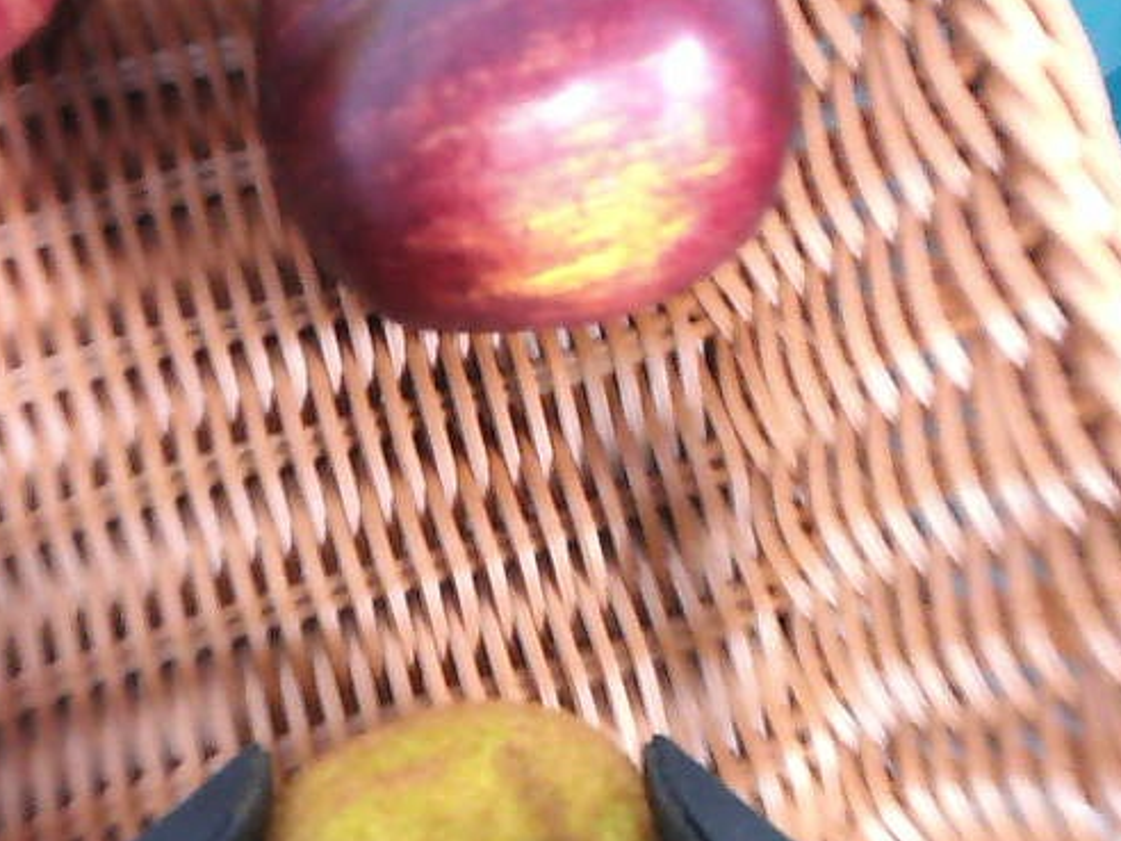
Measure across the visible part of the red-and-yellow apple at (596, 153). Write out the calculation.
Actual span ≈ 6.2 cm
Edges: (267, 153), (784, 153)
Span in pixels = 784 - 267 = 517 px
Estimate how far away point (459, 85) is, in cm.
11.1
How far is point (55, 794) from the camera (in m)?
0.152
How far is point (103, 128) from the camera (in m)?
0.160
